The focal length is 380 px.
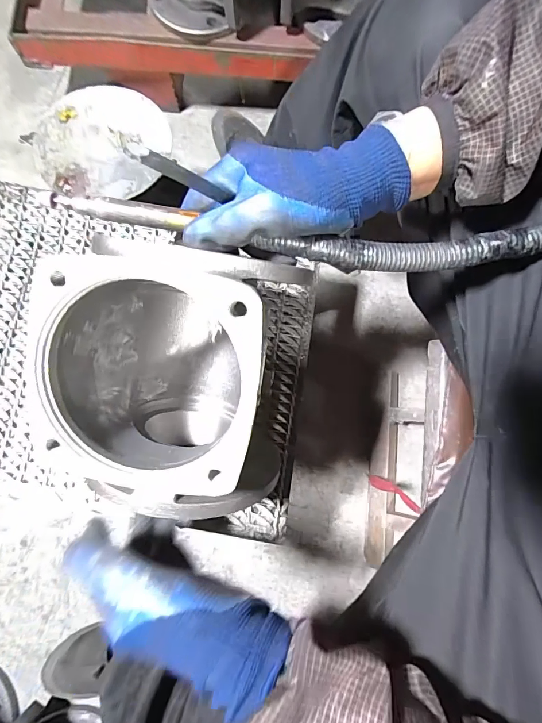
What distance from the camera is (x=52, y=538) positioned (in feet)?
1.992

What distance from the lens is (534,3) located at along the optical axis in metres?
0.214

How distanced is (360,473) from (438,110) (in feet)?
1.747

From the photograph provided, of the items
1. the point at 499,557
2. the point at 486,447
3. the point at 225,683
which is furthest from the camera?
the point at 486,447

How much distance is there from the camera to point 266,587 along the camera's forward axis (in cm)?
60.3

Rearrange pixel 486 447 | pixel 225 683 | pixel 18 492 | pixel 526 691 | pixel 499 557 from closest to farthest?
pixel 225 683
pixel 526 691
pixel 499 557
pixel 486 447
pixel 18 492

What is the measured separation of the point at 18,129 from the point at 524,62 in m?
0.851

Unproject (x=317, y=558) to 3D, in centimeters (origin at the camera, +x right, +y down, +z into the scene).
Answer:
(7.5, 31.9, 61.3)

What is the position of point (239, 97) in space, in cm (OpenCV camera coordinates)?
(-6.5, -54.0, 77.4)

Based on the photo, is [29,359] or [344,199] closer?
[344,199]

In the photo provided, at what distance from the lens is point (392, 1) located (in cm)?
28.3

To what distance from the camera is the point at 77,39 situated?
0.599 meters

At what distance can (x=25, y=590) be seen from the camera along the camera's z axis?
59.3 cm

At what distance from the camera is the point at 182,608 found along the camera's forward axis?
0.723 feet

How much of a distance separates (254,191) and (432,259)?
13.8cm

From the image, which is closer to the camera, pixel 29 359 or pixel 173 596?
pixel 173 596

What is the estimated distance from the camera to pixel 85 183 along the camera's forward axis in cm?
46.3

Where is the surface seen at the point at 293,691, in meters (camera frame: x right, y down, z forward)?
(0.011, 0.164, 0.188)

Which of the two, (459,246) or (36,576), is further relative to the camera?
(36,576)

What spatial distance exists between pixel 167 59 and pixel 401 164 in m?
0.602

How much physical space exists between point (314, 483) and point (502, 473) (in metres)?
0.368

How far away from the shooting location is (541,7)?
0.213 m

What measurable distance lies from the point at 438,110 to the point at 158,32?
631 millimetres
